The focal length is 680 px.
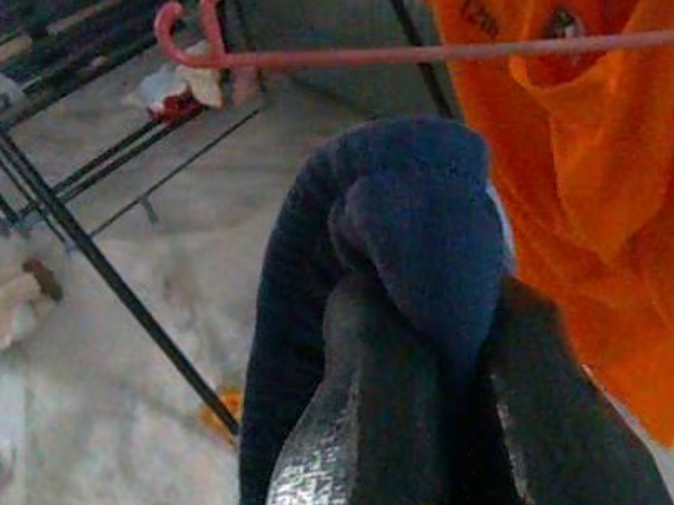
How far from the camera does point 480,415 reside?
0.214 ft

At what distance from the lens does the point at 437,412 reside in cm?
6.4

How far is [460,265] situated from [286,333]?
0.053 meters

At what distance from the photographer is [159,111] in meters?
1.417

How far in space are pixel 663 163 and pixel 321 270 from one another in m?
0.388

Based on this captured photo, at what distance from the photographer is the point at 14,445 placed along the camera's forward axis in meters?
1.006

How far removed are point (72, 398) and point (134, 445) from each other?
147 mm

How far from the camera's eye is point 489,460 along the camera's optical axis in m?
0.062

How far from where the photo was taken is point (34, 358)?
43.74 inches

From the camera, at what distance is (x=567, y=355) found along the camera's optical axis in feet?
0.219

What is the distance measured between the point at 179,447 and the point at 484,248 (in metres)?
0.941

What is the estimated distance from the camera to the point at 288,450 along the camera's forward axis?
0.065m

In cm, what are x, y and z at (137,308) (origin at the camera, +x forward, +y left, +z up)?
(78.5, 22.6, -6.4)

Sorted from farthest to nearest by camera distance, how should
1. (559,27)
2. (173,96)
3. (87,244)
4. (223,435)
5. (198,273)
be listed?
(173,96) > (198,273) > (223,435) > (87,244) > (559,27)

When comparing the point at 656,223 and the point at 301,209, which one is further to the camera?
the point at 656,223

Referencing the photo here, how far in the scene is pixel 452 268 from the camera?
71mm

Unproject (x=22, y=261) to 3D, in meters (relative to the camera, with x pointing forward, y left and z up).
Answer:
(1.274, 0.574, -0.017)

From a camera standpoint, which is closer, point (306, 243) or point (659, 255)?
point (306, 243)

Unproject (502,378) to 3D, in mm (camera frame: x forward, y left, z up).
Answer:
(64, -16, -12)

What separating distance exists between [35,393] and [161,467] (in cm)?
26.8

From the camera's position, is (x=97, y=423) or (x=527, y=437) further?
(x=97, y=423)

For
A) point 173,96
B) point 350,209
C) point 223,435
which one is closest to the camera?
point 350,209
